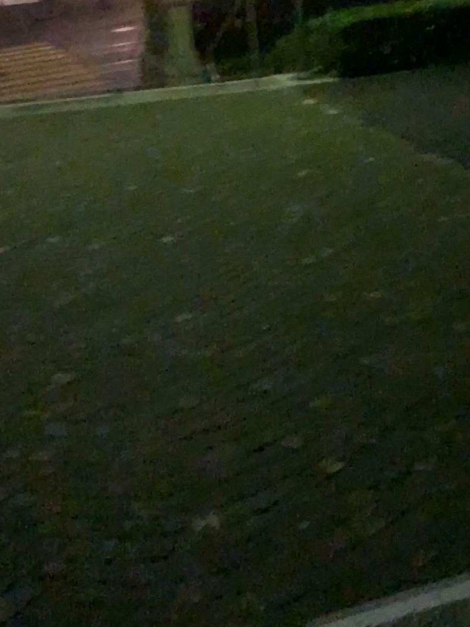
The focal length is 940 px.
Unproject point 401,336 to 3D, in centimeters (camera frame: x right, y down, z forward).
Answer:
(73, 10, 409)

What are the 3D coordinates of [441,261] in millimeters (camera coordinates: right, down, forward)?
(1082, -271, 4887)

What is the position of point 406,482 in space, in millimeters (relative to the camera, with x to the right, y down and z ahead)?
(559, 551, 3078)

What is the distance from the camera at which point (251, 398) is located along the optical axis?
3700mm

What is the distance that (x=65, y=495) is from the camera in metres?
3.16

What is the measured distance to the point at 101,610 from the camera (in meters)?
2.62

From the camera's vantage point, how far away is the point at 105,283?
196 inches

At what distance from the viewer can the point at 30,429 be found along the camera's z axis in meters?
3.58

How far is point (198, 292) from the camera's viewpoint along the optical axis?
4.77 m

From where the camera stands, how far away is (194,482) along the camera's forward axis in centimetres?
319

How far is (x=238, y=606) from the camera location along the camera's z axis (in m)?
2.58

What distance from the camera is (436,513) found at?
2895 millimetres
